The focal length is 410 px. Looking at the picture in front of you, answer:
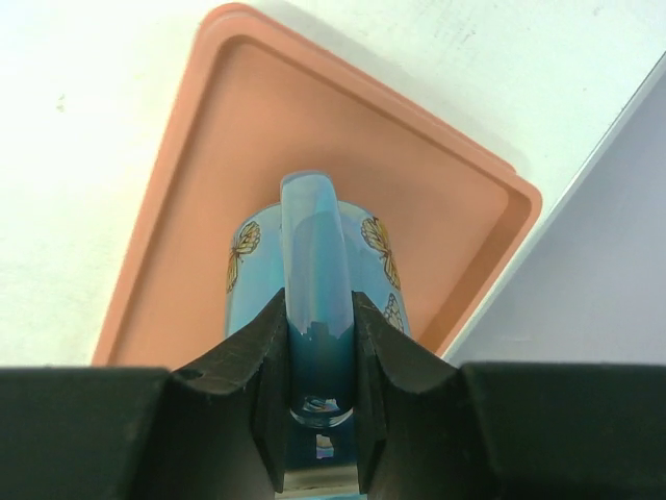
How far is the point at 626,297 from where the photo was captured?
0.302 metres

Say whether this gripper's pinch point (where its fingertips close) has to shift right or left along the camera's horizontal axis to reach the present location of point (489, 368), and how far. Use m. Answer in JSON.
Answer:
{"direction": "right", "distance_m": 0.016}

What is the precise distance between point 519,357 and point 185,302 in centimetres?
29.1

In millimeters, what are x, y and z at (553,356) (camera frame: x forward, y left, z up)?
(340, -186, -91)

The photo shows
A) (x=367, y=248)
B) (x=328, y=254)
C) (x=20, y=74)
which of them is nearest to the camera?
(x=328, y=254)

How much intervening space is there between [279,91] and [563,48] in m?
0.182

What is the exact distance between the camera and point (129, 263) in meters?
0.228

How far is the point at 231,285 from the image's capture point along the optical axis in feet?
0.574

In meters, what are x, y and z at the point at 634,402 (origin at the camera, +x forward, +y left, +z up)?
(0.032, -0.024, -0.012)

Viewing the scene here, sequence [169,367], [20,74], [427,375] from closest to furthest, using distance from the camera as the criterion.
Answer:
1. [427,375]
2. [20,74]
3. [169,367]

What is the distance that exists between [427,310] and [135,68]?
246 millimetres

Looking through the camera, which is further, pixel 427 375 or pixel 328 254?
pixel 328 254

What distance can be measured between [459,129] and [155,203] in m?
0.191

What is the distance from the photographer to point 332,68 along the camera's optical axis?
199 mm

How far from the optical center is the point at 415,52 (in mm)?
237

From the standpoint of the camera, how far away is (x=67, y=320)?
0.273 metres

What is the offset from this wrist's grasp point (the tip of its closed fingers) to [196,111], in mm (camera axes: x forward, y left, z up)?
(50, 63, 85)

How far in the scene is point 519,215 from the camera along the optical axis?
10.71 inches

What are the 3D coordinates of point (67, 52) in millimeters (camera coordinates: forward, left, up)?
(202, 131, 98)

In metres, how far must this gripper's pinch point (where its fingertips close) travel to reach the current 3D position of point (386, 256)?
0.046

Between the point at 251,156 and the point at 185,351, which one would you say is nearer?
the point at 251,156

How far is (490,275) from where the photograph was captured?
284 mm

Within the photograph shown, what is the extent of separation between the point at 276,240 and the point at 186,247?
104 mm

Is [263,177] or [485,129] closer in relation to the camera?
[263,177]

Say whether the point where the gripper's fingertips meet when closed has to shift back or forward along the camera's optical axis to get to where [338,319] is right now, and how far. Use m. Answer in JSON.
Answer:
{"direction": "back", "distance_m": 0.038}

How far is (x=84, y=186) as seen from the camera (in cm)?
23.4

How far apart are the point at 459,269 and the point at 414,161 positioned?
0.305ft
